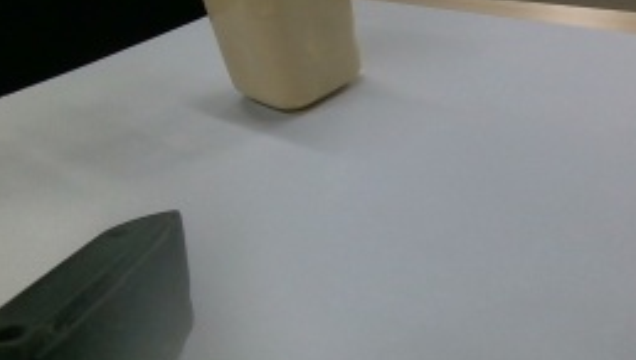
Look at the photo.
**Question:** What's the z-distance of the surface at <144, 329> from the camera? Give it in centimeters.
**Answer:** 8.2

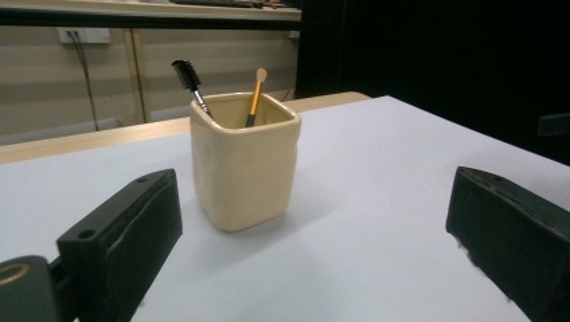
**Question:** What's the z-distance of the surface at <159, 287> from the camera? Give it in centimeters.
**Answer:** 22.3

